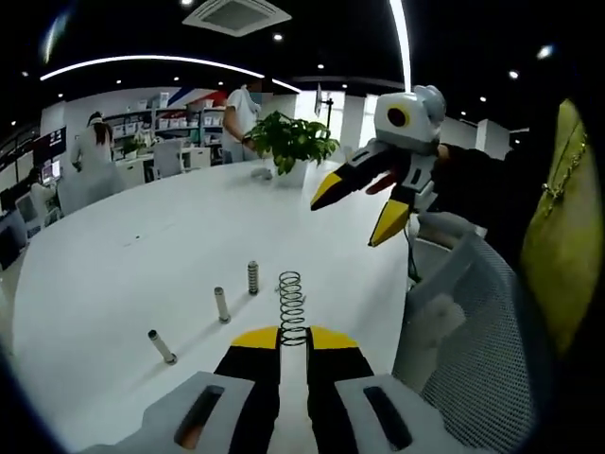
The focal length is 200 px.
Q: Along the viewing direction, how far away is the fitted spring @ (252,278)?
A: 0.282 m
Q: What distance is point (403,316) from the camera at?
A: 0.294 m
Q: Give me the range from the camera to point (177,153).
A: 2.241 m
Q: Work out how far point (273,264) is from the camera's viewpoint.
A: 0.374 m
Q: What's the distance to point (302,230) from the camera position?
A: 0.510 m
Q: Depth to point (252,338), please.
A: 0.090 m
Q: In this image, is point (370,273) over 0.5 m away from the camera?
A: No
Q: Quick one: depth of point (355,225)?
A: 0.573 m
